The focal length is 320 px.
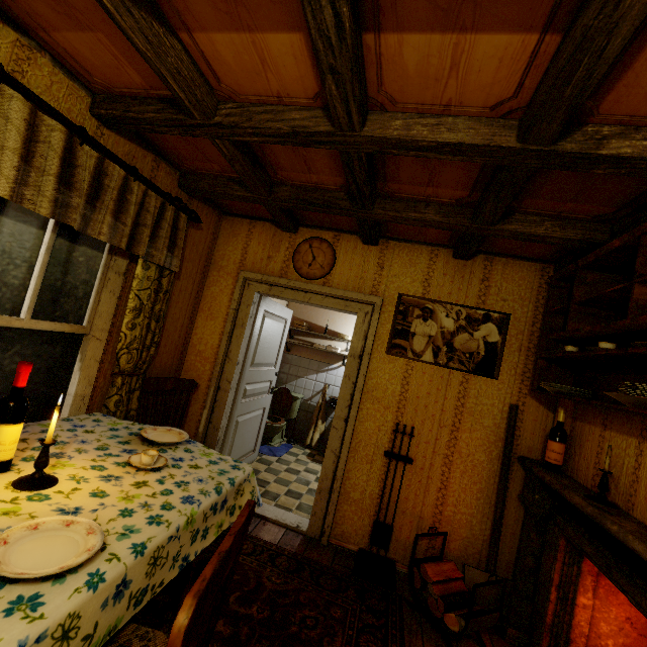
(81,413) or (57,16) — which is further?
(81,413)

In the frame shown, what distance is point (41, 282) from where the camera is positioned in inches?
79.8

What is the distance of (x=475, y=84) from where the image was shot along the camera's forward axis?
1.34 metres

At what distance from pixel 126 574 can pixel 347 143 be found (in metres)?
2.07

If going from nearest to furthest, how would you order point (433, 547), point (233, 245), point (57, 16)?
point (57, 16), point (433, 547), point (233, 245)

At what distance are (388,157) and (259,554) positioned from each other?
304 centimetres

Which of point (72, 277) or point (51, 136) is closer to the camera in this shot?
point (51, 136)

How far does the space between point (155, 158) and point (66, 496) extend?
2390mm

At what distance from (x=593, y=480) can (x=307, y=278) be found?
8.81ft

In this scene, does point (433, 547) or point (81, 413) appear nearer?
point (81, 413)

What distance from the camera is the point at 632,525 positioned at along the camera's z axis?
5.16ft

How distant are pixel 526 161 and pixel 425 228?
1.28 metres

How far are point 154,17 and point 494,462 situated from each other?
3.56 m

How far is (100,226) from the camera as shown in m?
2.04

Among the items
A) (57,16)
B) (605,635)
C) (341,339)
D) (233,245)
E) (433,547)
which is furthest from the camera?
(341,339)

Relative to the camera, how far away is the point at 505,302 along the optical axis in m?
2.88

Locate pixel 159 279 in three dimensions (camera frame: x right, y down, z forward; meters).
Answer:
(-1.36, -0.36, 2.68)

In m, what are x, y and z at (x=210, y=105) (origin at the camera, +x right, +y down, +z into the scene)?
(-0.62, -1.19, 1.77)

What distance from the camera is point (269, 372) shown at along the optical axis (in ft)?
13.8

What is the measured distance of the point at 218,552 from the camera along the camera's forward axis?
2.88 feet

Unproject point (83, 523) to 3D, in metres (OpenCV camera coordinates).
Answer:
(-0.86, 0.72, 1.16)

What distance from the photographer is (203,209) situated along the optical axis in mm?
3256

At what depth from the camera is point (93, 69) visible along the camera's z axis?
180 centimetres
